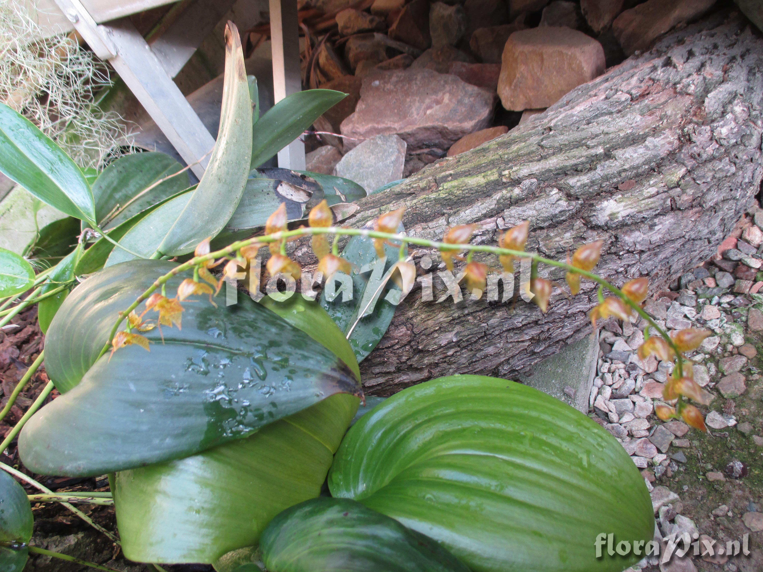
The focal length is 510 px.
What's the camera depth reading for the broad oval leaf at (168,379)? About 0.324 m
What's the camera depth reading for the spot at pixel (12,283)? About 0.422 m
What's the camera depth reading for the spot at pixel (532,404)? About 0.376 m
